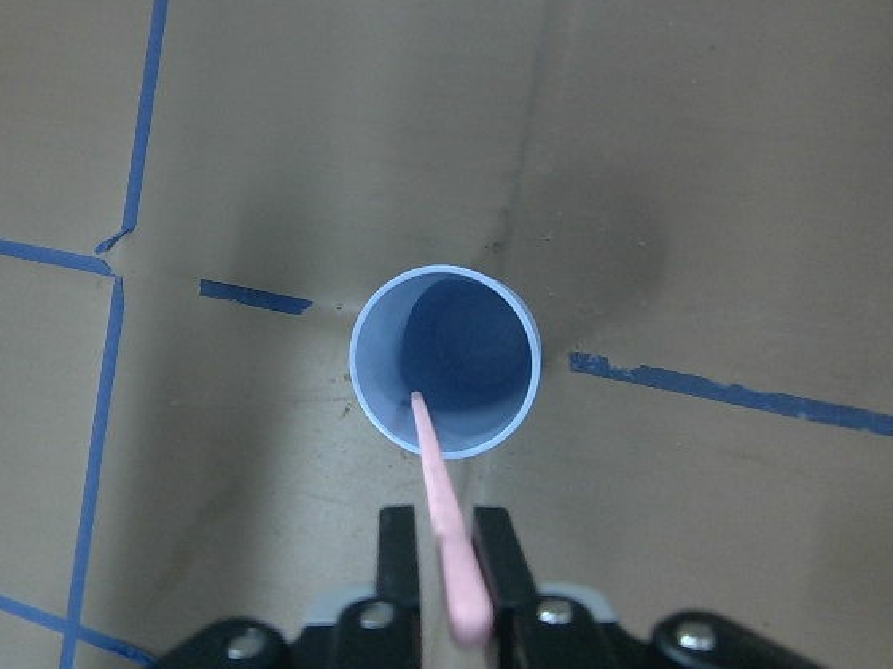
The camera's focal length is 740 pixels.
Q: how much do we shift the wrist sideways to center the fingers on the cup at (467, 343)
Answer in cm. Just the number. Use signs: + is left.
A: -3.0
Q: Up or down, and how much, to bring the fingers in line with the cup at (467, 343) in the wrist camera picture? Answer in cm. Just the number. Count down as positive.
A: -0.6
Q: How far forward, along the gripper's axis, is the cup at (467, 343) from the tips of the jaws? Answer in cm. Just the number.
A: 23.9
